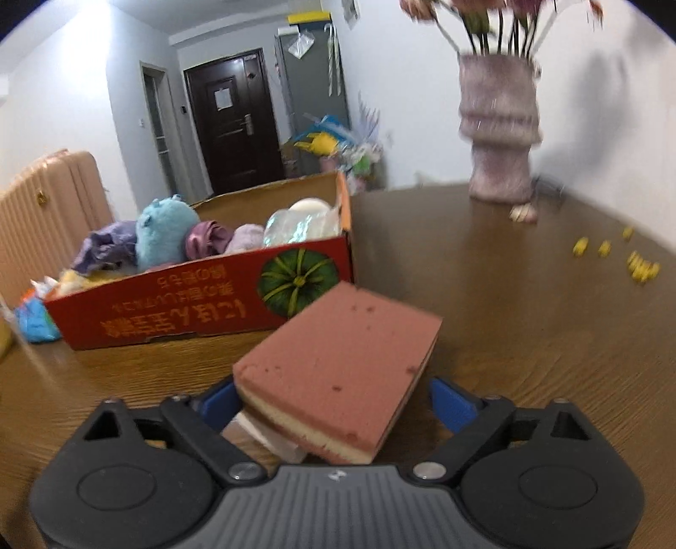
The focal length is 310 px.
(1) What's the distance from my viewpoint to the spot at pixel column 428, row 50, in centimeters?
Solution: 83.0
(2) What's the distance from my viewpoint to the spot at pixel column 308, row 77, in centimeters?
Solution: 222.6
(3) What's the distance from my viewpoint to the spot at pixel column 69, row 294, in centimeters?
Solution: 21.0
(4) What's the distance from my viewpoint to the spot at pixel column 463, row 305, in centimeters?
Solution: 23.2
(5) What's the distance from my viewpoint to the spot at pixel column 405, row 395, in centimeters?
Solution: 11.2
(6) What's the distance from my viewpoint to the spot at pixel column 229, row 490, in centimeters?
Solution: 4.9
